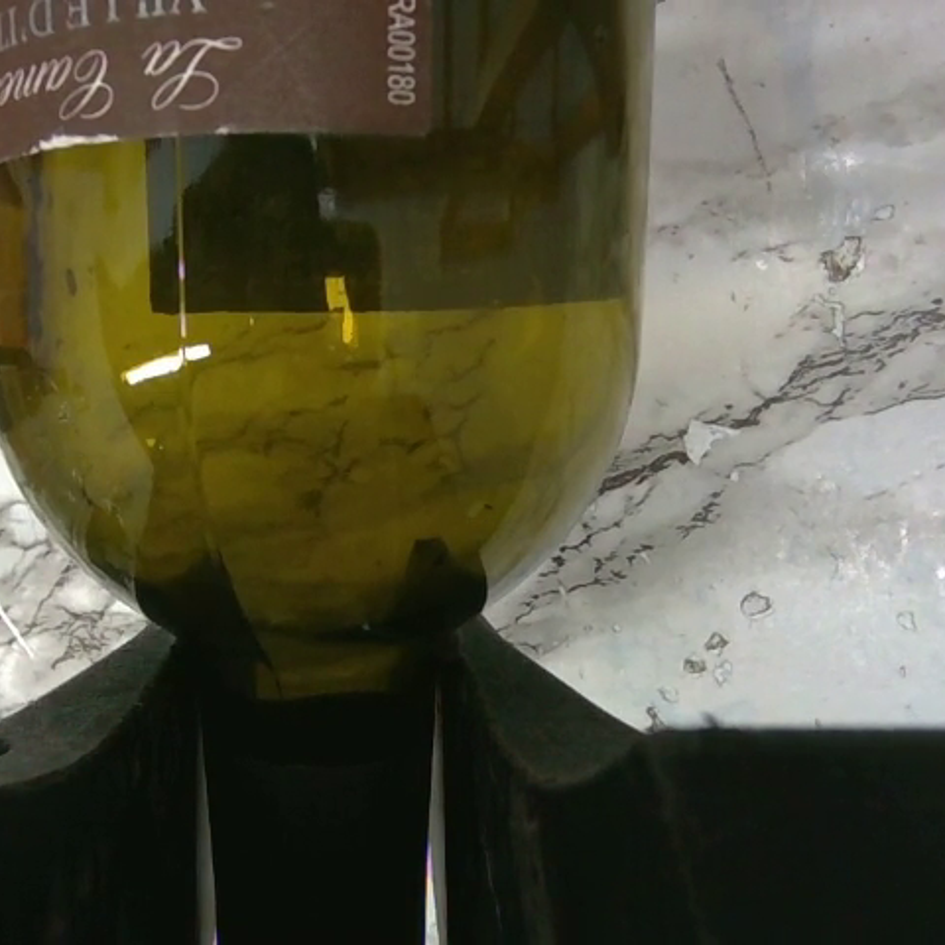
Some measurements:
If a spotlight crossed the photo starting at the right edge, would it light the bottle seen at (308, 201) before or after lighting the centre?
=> after
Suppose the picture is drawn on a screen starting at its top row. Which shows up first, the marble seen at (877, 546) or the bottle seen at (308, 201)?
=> the bottle
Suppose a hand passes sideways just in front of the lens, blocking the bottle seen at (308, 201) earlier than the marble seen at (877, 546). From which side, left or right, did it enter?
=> left
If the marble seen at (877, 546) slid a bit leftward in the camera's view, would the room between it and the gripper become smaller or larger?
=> smaller
